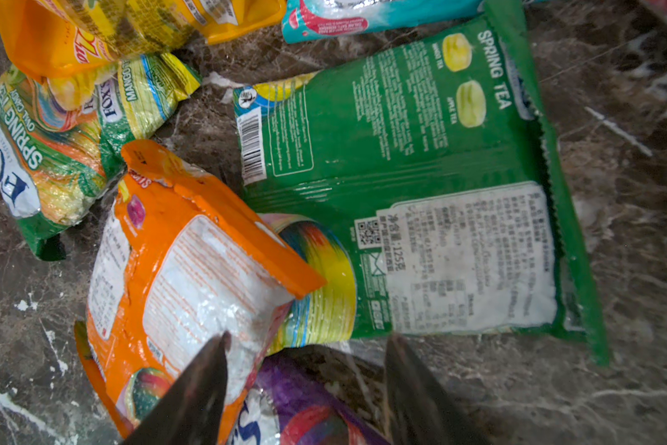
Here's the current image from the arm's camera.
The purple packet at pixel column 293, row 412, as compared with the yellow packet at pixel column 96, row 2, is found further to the right in the image.
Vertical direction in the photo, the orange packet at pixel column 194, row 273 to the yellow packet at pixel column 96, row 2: up.
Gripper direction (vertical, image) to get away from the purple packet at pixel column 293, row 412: up.
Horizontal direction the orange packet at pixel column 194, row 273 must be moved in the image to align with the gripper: right.
